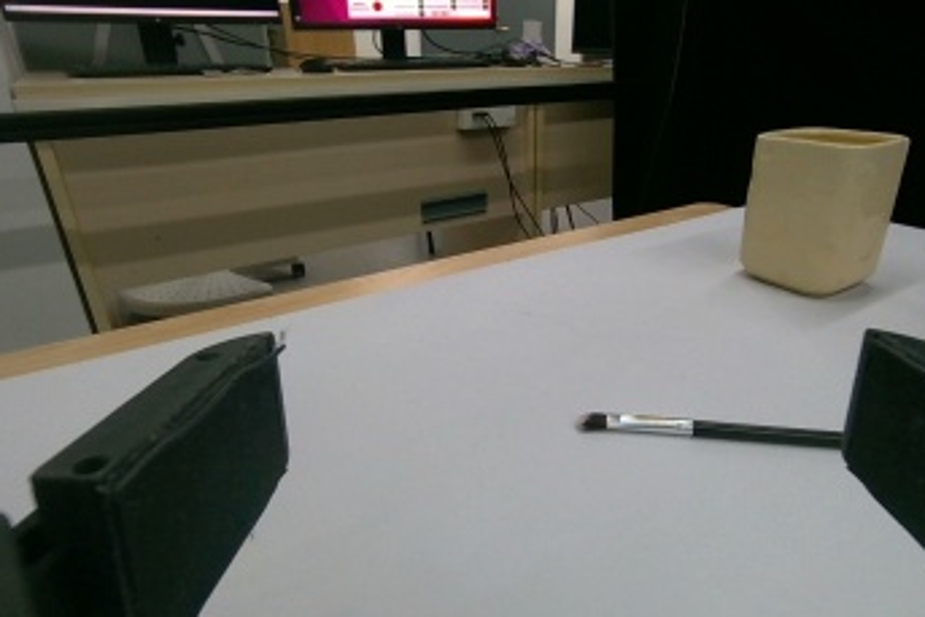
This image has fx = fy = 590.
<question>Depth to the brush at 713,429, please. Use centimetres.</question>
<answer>27.7 centimetres</answer>
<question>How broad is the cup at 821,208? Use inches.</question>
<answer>3.9 inches</answer>
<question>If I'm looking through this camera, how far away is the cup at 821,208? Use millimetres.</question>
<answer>400 millimetres</answer>
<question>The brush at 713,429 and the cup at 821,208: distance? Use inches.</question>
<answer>8.4 inches</answer>
